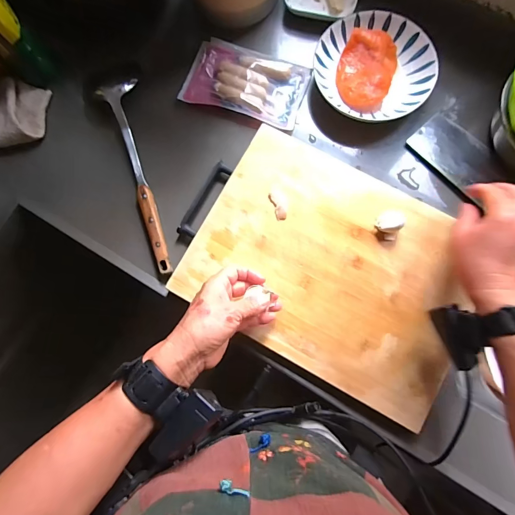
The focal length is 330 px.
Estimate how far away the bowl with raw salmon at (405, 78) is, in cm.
50.7
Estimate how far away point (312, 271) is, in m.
0.447
